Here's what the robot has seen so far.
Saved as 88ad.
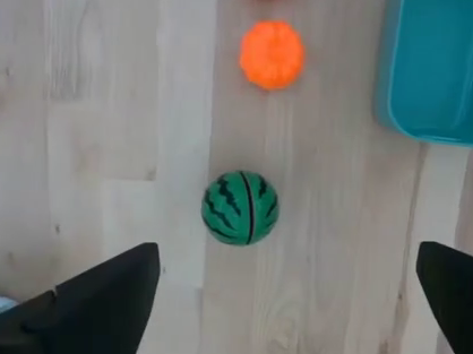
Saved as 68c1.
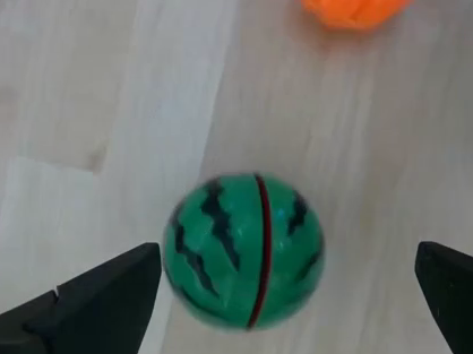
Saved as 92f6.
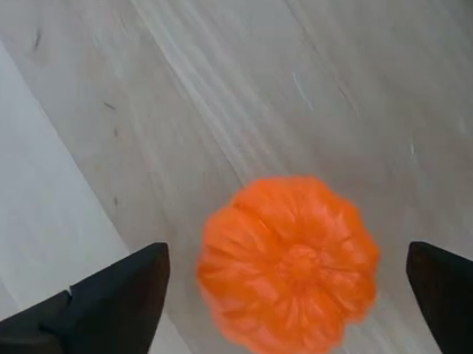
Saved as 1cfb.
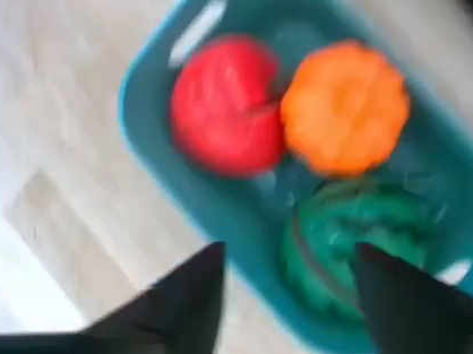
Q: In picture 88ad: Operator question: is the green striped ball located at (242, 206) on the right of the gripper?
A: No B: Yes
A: A
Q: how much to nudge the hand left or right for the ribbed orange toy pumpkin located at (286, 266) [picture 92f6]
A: 3mm left.
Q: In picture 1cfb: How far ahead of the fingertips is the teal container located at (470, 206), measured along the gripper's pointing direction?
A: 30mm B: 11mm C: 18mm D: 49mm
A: D
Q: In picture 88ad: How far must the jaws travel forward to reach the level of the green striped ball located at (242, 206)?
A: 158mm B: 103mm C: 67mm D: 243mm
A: A
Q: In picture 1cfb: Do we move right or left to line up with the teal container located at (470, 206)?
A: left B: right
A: B
